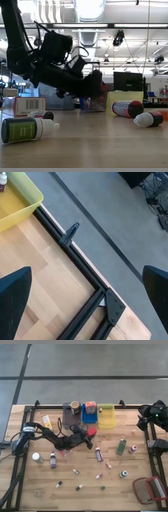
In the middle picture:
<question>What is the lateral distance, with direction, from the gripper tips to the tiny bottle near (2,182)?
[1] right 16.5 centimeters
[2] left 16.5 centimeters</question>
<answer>[2] left 16.5 centimeters</answer>
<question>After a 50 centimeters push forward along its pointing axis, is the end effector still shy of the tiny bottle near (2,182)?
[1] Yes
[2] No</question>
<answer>[2] No</answer>
